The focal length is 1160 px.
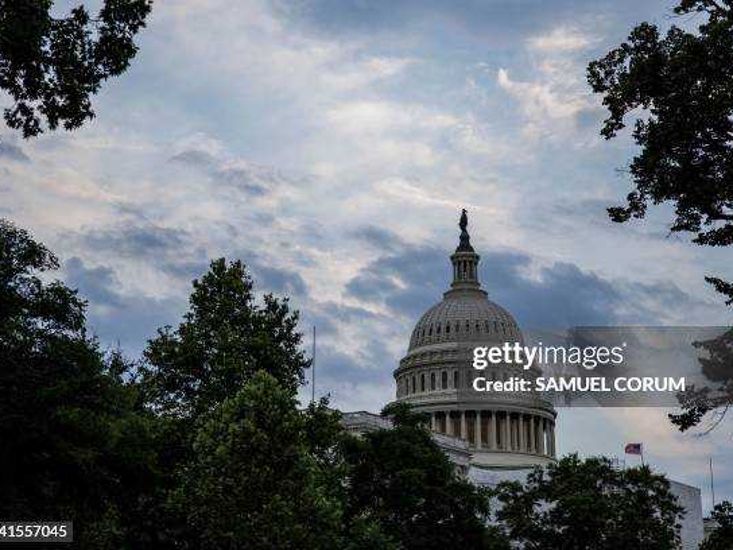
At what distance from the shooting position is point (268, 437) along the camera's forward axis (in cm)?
4603

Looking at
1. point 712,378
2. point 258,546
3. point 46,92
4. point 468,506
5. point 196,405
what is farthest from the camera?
point 468,506

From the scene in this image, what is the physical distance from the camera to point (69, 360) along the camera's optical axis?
45.4 metres

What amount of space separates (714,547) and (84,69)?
66.3 ft

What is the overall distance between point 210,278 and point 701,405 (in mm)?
30280

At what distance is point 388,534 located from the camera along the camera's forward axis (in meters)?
60.5

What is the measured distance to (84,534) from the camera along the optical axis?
53309 millimetres

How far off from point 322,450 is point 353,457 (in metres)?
9.18

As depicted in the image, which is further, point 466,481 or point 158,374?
point 466,481

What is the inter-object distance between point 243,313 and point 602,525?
26.2 metres

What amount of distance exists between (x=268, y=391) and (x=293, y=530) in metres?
5.80

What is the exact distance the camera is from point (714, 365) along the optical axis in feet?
98.5

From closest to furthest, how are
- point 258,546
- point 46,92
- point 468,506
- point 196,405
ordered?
point 46,92 → point 258,546 → point 196,405 → point 468,506

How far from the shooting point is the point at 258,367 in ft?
175

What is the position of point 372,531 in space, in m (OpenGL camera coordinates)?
(0.28, -11.70, -53.06)

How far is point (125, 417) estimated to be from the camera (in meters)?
49.2

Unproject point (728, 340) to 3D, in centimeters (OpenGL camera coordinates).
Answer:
(928, -168, -2973)

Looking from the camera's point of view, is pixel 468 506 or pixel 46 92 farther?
pixel 468 506

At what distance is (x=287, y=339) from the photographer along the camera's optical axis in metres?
54.6

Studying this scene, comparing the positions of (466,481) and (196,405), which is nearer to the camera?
(196,405)

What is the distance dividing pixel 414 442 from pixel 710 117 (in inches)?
1574

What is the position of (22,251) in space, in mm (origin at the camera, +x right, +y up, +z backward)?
(-13034, 893, -44248)

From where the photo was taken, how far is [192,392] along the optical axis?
53805 millimetres
